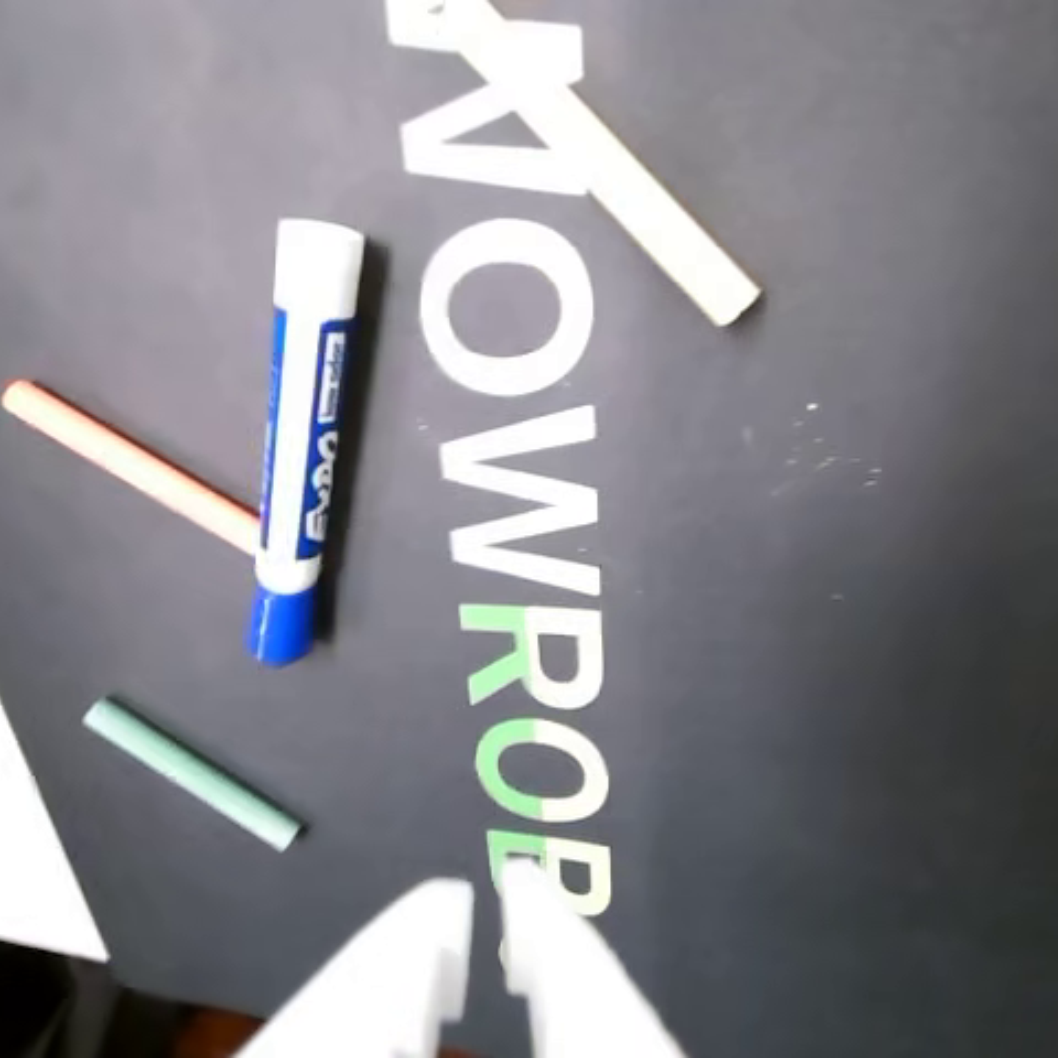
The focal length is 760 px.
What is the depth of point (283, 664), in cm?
21.4
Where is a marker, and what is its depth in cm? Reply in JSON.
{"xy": [318, 254], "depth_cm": 16.1}
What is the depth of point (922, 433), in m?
0.162
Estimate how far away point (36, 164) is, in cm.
18.7
